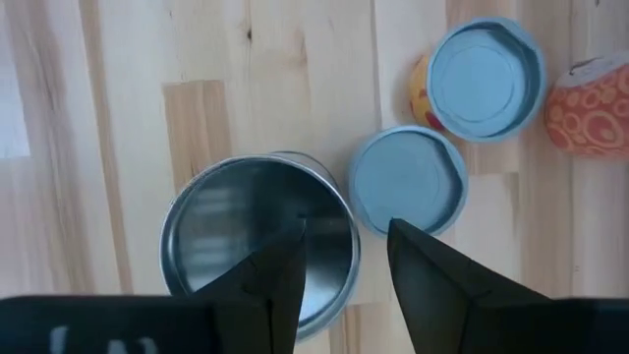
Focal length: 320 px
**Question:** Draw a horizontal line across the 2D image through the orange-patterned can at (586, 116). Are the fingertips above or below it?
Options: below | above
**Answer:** below

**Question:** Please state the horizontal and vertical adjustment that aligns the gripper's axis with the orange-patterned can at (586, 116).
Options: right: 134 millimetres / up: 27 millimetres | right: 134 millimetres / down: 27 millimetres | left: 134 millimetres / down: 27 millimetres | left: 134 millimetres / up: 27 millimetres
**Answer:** right: 134 millimetres / up: 27 millimetres

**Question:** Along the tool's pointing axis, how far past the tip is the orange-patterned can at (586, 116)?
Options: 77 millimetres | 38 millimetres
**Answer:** 77 millimetres

